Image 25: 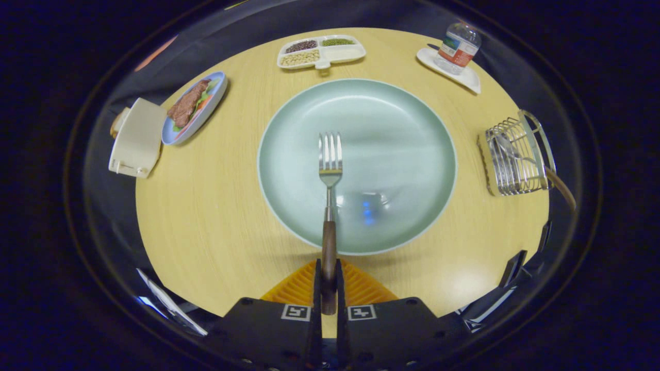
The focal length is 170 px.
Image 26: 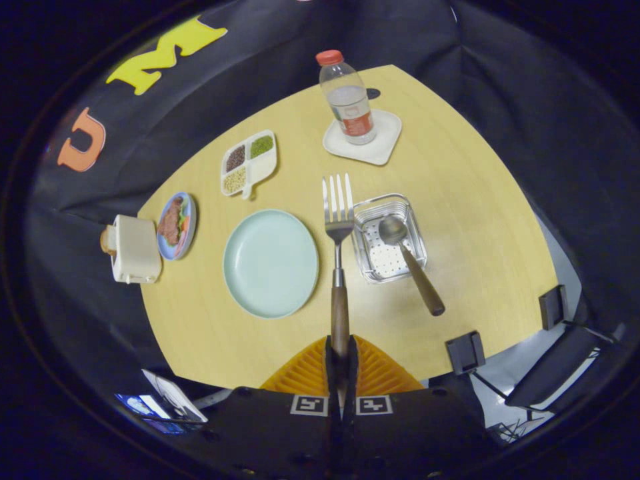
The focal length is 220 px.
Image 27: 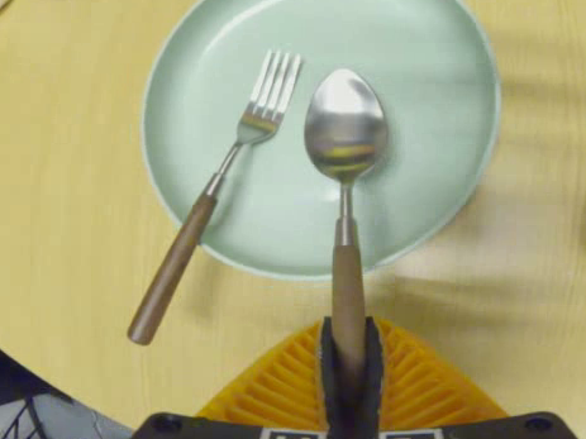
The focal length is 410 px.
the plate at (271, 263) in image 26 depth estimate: 38 centimetres.
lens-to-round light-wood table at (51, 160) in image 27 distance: 29 centimetres.
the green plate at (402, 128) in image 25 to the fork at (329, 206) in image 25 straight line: 13 centimetres.
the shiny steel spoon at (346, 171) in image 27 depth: 19 centimetres.
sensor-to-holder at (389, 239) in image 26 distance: 29 centimetres.
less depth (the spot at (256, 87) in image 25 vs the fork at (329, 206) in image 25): The fork at (329, 206) in image 25.
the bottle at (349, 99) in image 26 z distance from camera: 23 centimetres.
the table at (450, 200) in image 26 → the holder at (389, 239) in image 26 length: 13 centimetres.
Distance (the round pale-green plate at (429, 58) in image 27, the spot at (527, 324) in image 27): 18 centimetres.
